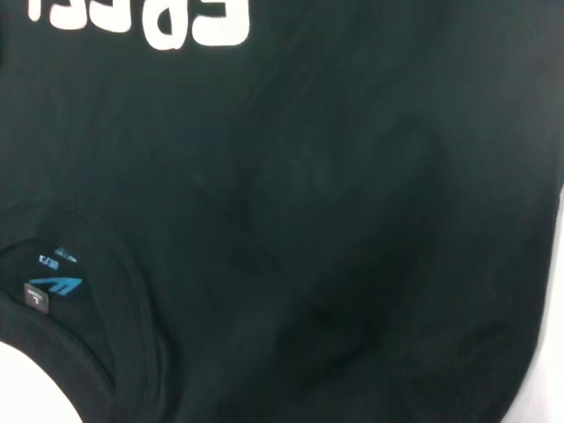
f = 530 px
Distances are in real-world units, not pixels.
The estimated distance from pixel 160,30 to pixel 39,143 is eleven centimetres.
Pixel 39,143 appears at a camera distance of thirty-three centimetres.
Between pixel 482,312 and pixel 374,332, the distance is four centimetres.
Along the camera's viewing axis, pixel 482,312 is twenty centimetres out.
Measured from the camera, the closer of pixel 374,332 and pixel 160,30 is pixel 374,332.
